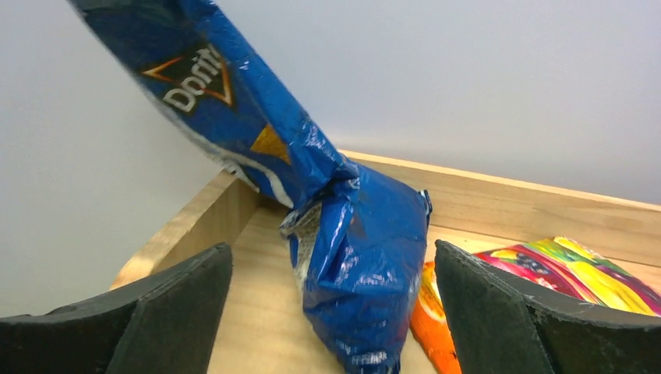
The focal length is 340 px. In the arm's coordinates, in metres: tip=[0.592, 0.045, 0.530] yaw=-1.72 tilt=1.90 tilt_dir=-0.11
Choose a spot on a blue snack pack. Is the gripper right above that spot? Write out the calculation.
Blue snack pack: pixel (354, 226)
Going straight down, the gripper lands at: (326, 305)
Gap right in the image ~ 0.012 m
Gap up in the image ~ 0.033 m
Image right, in the arm's axes = (cos(yaw), sin(yaw)) = (cos(-1.72), sin(-1.72)) = (-0.149, -0.989)
Image up, in the arm's axes = (-sin(yaw), cos(yaw)) = (0.989, -0.149)
Move = gap right * image right + gap up * image up = 0.012 * (-0.149, -0.989) + 0.033 * (0.989, -0.149) = (0.031, -0.017) m
New position = tip + move = (0.592, 0.045) + (0.031, -0.017) = (0.623, 0.028) m
Distance to move = sqrt(0.031**2 + (-0.017)**2) = 0.035 m
Lined up (within 0.02 m)? 0.035 >= 0.02, so no
